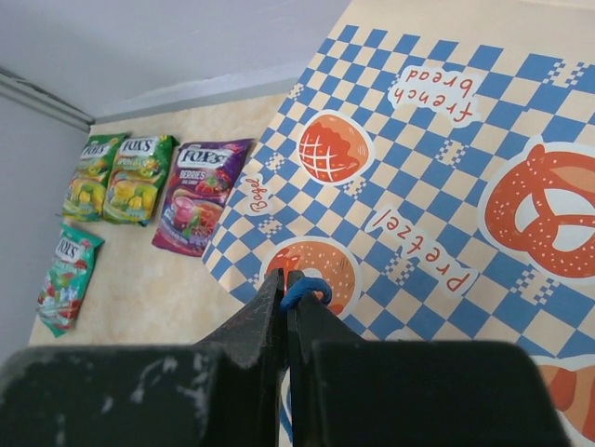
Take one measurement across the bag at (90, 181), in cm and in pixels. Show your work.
Physical span ~ 16.3 cm
Endpoints: (79, 220), (104, 135)
Span in pixels = sqrt((104 - 79)**2 + (220 - 135)**2) = 89 px
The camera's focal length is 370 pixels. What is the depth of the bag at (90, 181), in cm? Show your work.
Distance from the camera = focal length * physical span / span in pixels = 370 * 16.3 / 89 = 67.8 cm
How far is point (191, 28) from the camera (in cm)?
44.9
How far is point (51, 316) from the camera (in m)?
0.615
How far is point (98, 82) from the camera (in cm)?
63.5
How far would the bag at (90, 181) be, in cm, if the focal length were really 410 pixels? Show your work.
Distance from the camera = focal length * physical span / span in pixels = 410 * 16.3 / 89 = 75.1 cm
